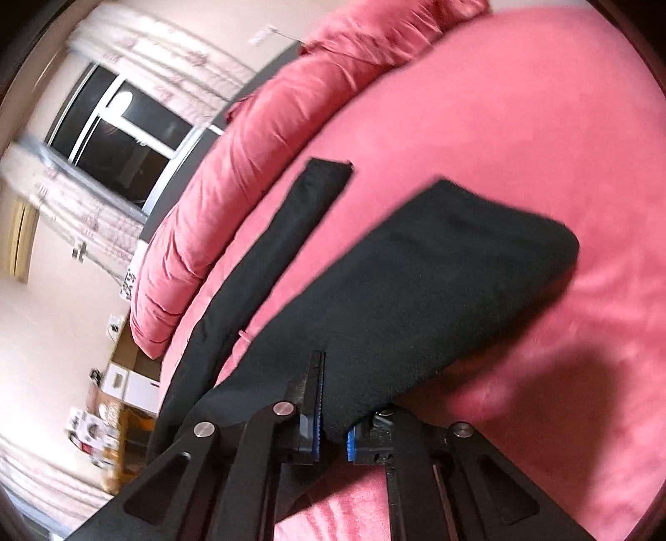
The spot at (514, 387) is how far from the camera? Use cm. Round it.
Depth: 10 centimetres.

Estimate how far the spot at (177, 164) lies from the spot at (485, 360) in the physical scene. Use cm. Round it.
220 centimetres

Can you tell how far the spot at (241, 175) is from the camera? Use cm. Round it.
Roughly 55 centimetres from the viewpoint.

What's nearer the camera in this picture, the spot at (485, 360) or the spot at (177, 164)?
The nearer one is the spot at (485, 360).

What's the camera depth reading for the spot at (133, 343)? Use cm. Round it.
That's 173 centimetres.

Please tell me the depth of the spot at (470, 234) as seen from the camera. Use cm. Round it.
About 15 centimetres.

